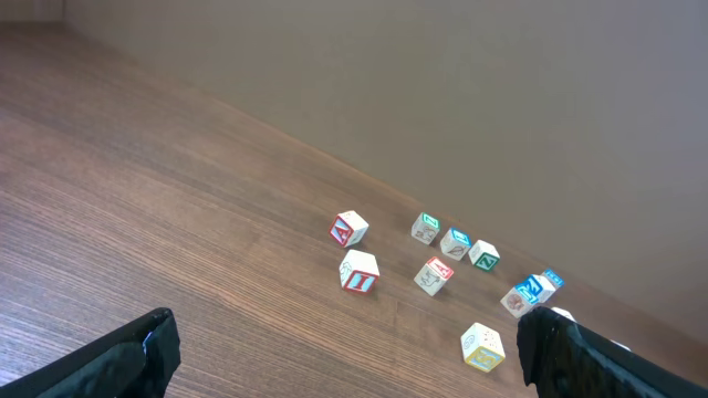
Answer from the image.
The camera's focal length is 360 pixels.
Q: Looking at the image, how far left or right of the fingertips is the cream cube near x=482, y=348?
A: 12.4 cm right
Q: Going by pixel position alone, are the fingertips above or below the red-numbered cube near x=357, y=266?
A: below
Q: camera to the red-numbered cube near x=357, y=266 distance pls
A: 35.5 cm
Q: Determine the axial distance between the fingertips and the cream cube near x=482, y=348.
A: 17.7 cm
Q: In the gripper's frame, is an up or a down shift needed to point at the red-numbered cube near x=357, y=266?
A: down
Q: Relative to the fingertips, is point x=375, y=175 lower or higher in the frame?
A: higher
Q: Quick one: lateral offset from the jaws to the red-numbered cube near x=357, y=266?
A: 0.3 cm right
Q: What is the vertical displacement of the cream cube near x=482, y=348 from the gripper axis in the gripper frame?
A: 20.9 cm down
